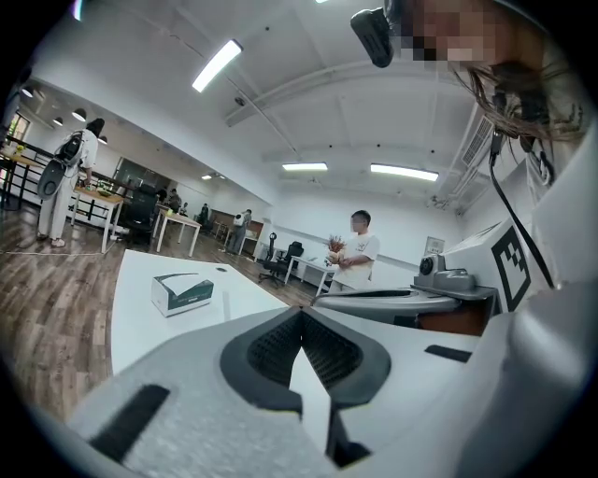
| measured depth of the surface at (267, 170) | 4.52 m. |
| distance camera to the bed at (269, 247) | Not in the image. |
